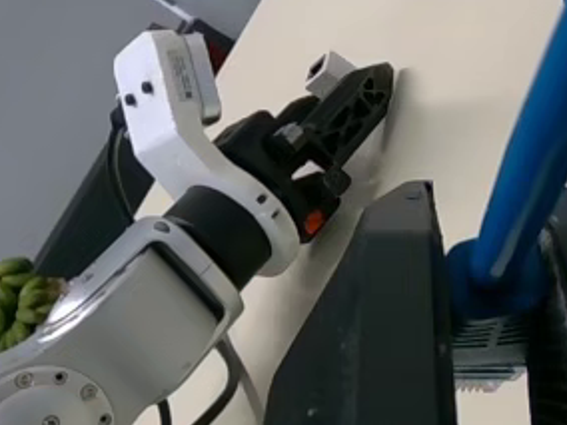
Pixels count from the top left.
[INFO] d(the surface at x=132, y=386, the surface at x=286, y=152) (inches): 4.5
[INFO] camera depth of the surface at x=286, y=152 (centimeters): 35.4
